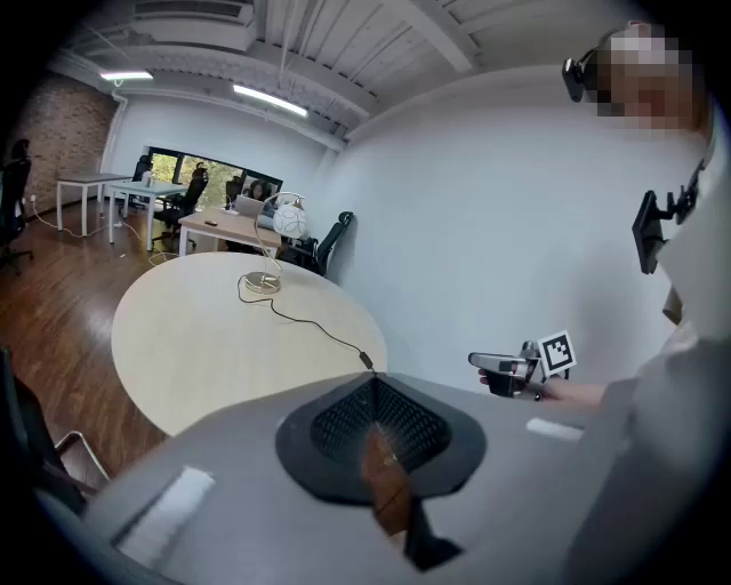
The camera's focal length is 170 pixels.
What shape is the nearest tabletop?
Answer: The nearest tabletop is rounded, like an oval.
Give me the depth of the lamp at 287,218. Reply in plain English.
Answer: It's 0.55 metres away.
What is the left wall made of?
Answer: Brick
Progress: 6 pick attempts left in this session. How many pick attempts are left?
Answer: 6 pick attempts
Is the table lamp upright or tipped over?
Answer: Upright
